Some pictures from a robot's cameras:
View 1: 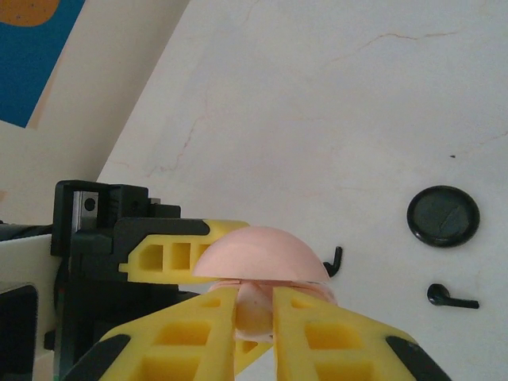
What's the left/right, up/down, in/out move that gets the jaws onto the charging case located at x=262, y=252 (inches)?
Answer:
0.1 in to the right, 0.4 in up, 0.4 in forward
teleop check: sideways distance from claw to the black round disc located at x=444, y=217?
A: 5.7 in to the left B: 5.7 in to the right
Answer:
B: 5.7 in to the right
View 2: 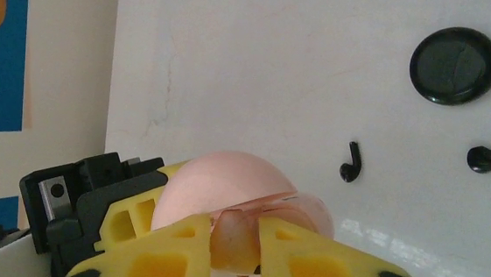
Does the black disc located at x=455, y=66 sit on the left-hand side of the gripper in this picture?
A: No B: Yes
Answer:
A: No
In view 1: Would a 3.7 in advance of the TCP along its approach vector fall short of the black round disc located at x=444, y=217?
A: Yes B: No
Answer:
A: Yes
